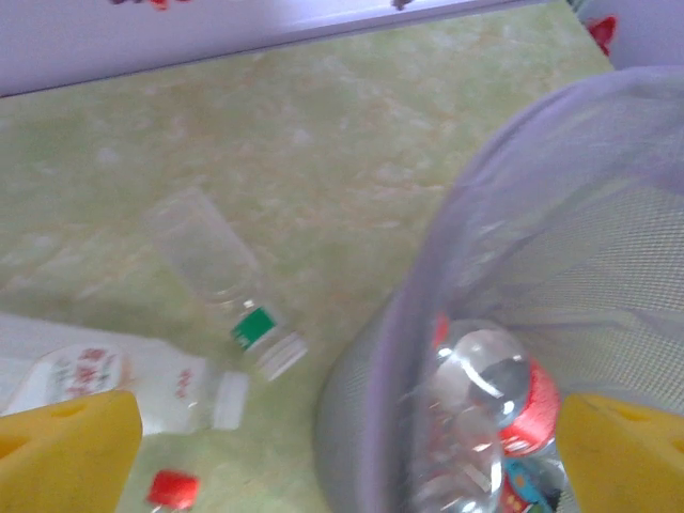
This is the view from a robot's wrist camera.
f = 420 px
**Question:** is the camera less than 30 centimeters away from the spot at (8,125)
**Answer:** No.

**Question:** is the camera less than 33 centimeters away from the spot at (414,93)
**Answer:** No.

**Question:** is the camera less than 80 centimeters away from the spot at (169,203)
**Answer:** Yes.

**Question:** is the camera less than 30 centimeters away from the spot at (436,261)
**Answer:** Yes.

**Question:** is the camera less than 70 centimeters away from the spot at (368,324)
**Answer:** Yes.

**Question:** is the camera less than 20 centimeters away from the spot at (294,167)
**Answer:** No.

